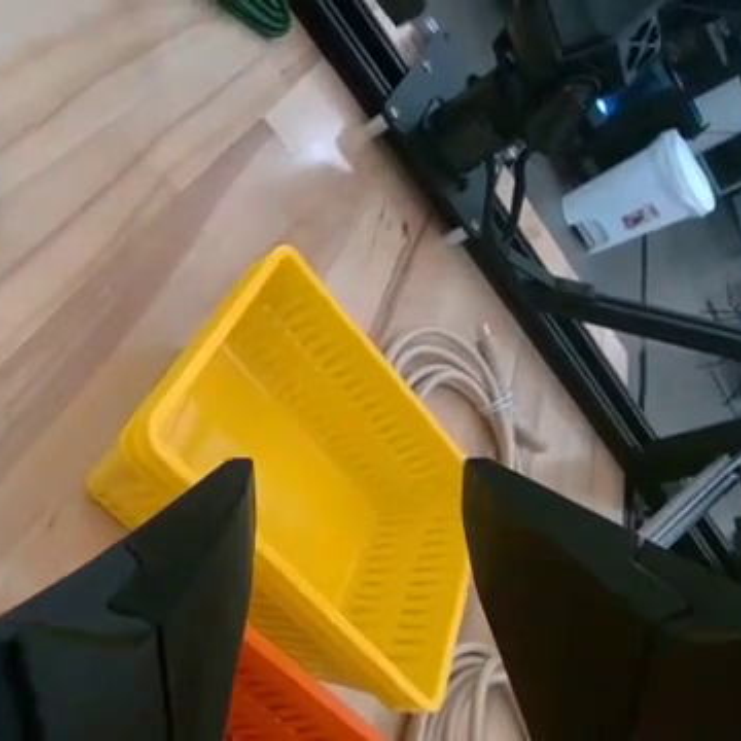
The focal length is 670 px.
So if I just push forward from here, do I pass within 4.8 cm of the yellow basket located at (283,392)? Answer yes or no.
No
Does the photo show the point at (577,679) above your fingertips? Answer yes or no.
No
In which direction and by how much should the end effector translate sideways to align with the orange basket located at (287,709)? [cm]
Left by 1.6 cm
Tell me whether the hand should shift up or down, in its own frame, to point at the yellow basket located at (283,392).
Down
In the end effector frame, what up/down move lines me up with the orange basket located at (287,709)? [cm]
Down by 11.8 cm
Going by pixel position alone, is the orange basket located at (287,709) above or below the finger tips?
Below
